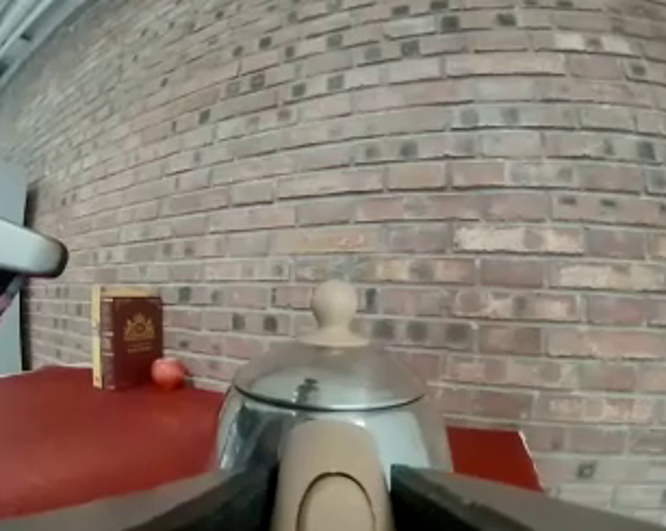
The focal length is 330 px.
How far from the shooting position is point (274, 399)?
0.372 feet

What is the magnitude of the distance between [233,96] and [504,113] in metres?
0.620

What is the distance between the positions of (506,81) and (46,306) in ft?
5.301

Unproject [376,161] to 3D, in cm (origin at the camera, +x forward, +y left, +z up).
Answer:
(63.0, -8.4, 20.4)

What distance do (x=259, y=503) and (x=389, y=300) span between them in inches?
20.90

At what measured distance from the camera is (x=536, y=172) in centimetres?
52.4

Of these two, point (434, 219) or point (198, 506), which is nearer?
point (198, 506)

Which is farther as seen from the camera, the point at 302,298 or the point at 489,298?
the point at 302,298

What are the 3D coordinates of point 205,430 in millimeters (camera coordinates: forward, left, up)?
(482, 216, -272)

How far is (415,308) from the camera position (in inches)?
22.72

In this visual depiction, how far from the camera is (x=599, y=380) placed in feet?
1.468

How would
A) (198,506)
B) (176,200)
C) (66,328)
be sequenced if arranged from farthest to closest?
(66,328)
(176,200)
(198,506)

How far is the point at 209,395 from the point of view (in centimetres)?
66.3

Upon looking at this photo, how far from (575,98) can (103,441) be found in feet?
3.263

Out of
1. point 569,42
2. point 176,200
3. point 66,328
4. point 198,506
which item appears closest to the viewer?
point 198,506

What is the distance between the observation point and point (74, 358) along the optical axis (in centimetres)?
94.7

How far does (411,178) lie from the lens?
23.75 inches

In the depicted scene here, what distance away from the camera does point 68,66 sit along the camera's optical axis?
1178 mm

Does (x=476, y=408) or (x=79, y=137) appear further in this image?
(x=79, y=137)

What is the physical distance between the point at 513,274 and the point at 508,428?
10.72 inches

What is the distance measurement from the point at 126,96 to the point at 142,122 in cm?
17.2

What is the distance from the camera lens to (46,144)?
1159 mm

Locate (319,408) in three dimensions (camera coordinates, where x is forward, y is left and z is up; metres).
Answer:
(0.108, 0.005, -0.050)
